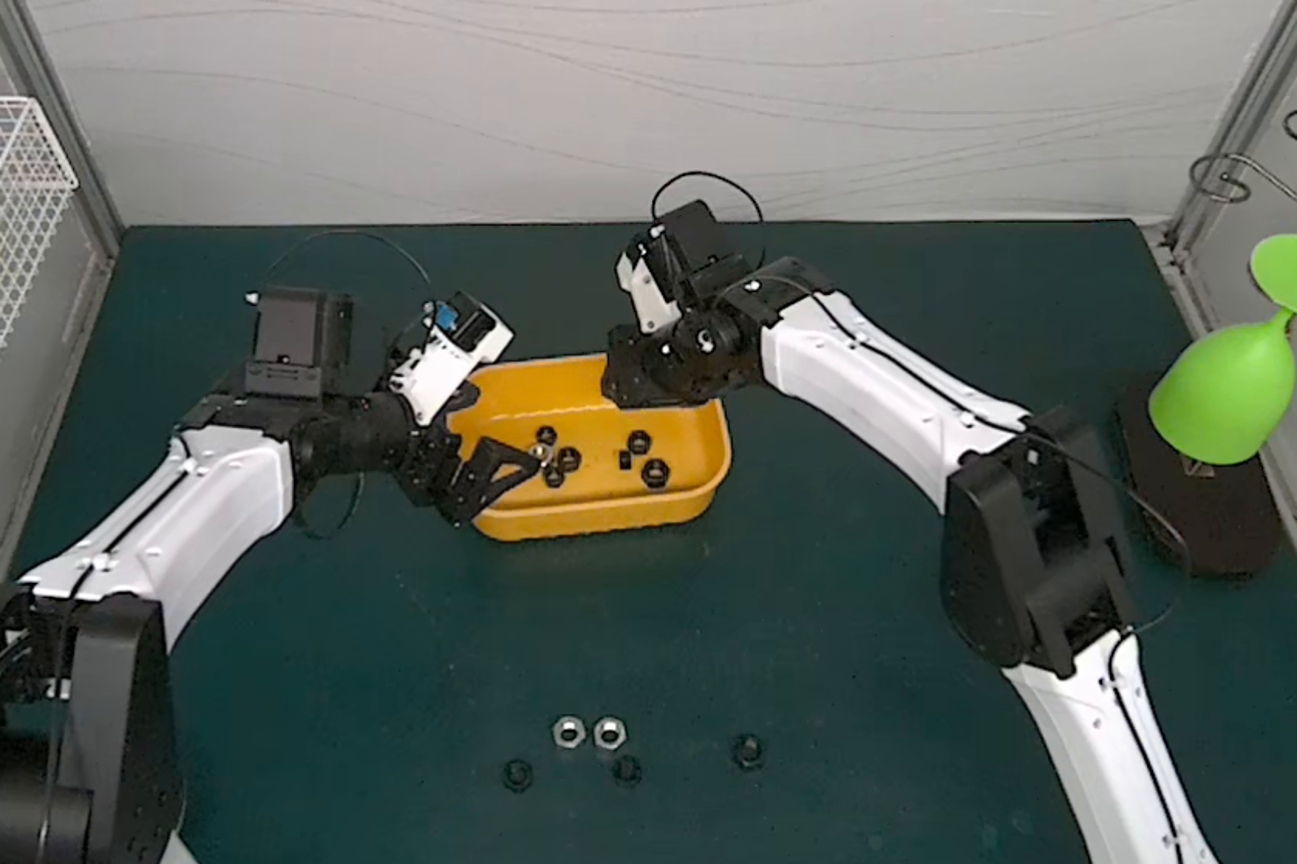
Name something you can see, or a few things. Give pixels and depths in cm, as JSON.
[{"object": "green plastic goblet", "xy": [1225, 396], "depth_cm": 80.3}, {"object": "black cylinder stand", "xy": [1242, 517], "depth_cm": 99.8}]
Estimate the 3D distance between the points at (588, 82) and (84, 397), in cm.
58.4
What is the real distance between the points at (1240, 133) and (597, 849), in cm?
91.9
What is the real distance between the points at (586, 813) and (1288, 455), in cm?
77.4
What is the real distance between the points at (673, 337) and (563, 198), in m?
0.40
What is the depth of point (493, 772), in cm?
86.8
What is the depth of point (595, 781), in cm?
86.8
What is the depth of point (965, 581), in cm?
62.9
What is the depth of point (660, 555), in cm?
99.8
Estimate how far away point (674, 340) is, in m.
0.86
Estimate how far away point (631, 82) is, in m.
1.14
